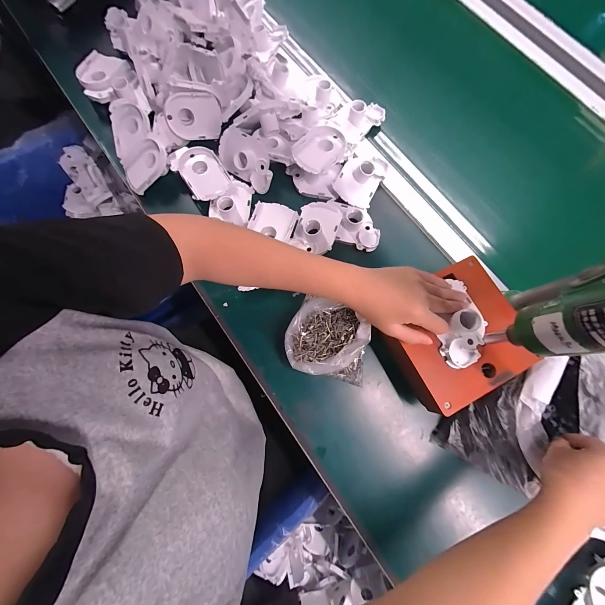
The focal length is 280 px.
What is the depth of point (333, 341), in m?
0.356
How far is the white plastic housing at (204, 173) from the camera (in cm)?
44.4
